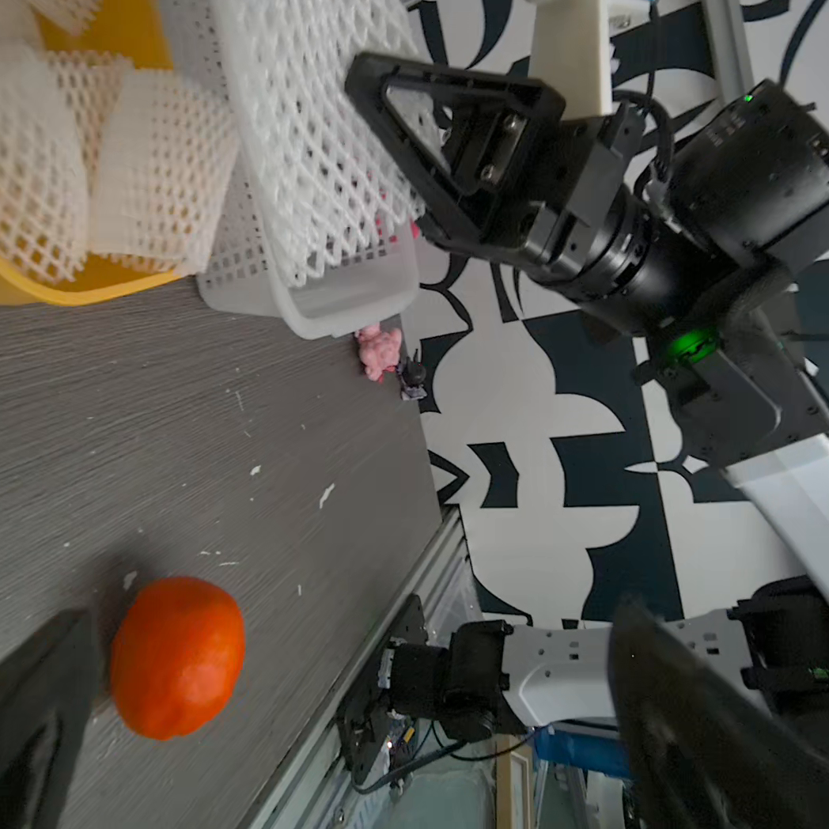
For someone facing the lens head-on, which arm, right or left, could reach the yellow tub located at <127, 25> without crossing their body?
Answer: right
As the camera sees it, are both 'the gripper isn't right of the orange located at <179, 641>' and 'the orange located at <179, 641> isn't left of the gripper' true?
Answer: no
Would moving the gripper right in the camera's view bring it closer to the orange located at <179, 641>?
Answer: no
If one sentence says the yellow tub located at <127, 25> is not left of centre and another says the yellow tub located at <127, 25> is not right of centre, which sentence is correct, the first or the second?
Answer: the second
